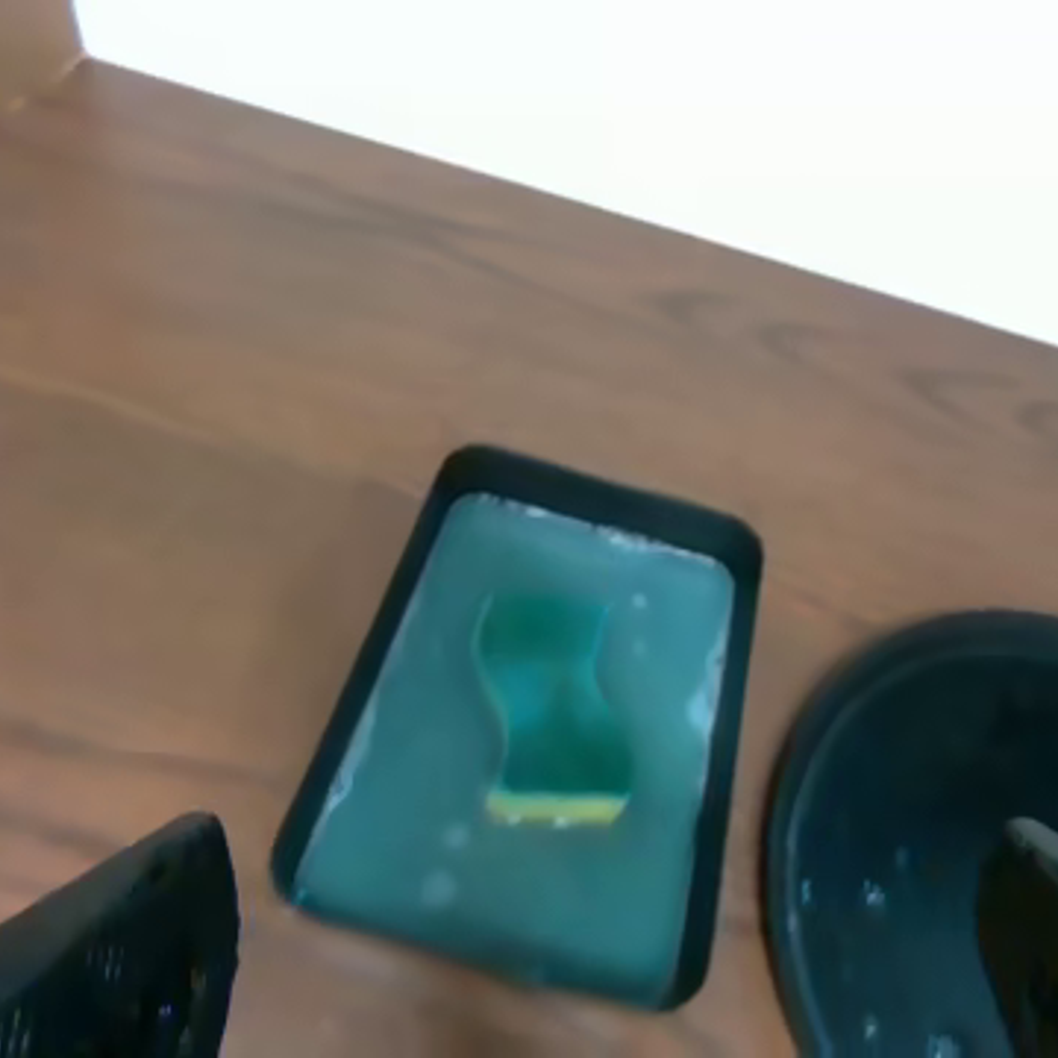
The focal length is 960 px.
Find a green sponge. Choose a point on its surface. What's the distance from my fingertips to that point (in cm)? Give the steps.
Where the fingertips would meet: pixel (601, 868), depth ≈ 9.5 cm
Green sponge: pixel (565, 768), depth ≈ 44.5 cm
Ahead = object depth - fingertip depth = 44.5 - 9.5 = 35.0 cm
Right of the fingertips ≈ -2.0 cm
Down from the fingertips ≈ 7.7 cm
Distance = √(ahead² + right² + down²) = √(35.0² + (-2.0)² + 7.7²) = 35.9 cm
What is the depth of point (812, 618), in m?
0.57
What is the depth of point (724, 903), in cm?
45.0
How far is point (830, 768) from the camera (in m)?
0.49
